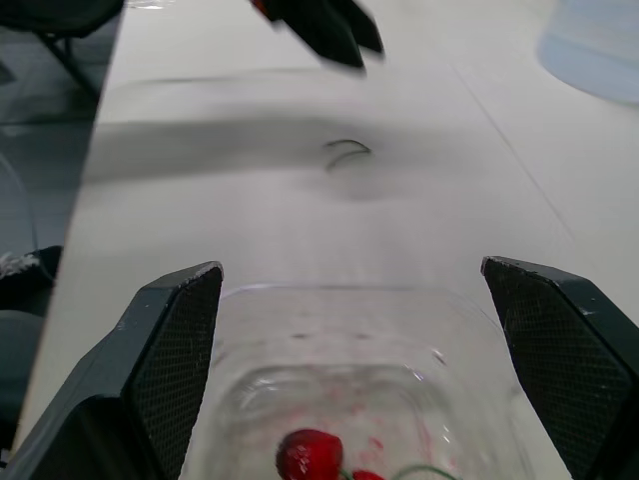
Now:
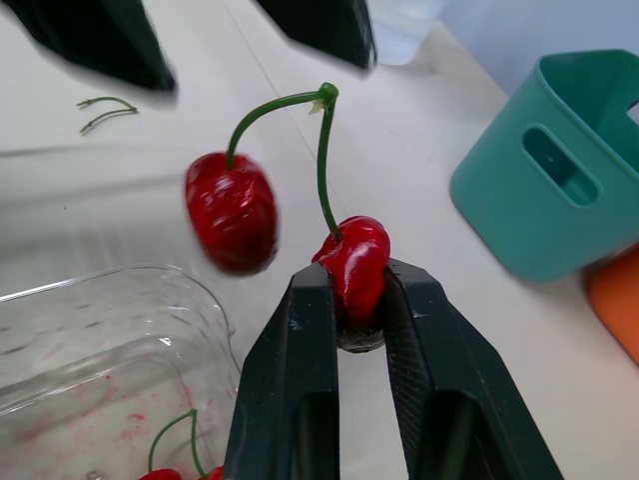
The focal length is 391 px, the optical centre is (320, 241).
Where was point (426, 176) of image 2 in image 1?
out of view
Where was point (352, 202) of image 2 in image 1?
[606, 254]
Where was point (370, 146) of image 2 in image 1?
[623, 191]
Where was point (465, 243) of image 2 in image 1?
out of view
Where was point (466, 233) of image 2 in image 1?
out of view
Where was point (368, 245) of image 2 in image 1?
moved
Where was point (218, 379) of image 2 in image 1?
[459, 433]
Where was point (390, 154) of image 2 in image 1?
out of view
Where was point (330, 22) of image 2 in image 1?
moved
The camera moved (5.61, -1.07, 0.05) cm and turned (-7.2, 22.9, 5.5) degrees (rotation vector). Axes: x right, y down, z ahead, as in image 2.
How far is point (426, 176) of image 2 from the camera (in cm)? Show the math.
In image 1: out of view, so can't triangulate
Estimated depth ≈ 41.0 cm
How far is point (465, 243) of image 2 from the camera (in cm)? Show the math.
In image 1: out of view, so can't triangulate
Estimated depth ≈ 37.5 cm
